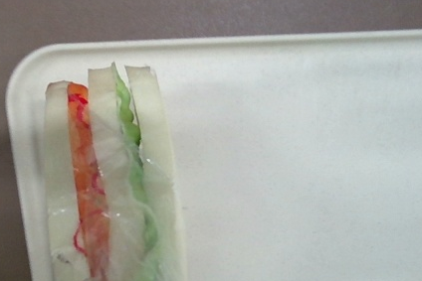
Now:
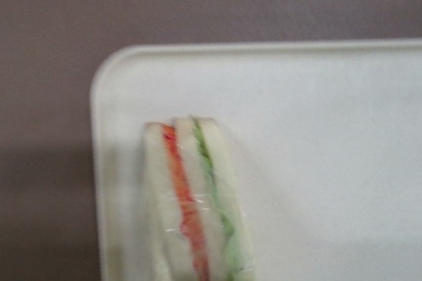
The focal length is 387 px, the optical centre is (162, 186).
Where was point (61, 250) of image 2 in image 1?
out of view
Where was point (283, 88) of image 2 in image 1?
[221, 87]
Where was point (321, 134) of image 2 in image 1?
[265, 135]
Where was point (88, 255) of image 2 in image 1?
[20, 276]
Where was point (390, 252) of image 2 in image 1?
[340, 254]
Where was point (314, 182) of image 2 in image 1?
[259, 185]
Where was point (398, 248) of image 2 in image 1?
[348, 250]
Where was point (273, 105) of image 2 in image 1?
[212, 105]
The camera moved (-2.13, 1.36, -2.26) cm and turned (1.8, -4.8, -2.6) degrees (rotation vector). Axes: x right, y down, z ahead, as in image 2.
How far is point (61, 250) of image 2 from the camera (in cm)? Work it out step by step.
In image 1: out of view, so can't triangulate
Estimated depth: about 29.3 cm
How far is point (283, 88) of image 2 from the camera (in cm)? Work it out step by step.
In image 1: (221, 87)
Lens distortion: small
With the camera's turn undone = (221, 87) rotated by (-1.8, 4.8, 2.6) degrees = (258, 102)
Shift in x = 258 - 283 = -25 px
Pixels from centre = 258 - 162 = 96 px
Depth = (focal length * move right - pixels from centre * move ahead) / shift = (387 * (-2.13) - 96 * (-2.26)) / (-25) = (-824.31 - (-216.96)) / (-25) = -607.35 / (-25) = 24.3 cm
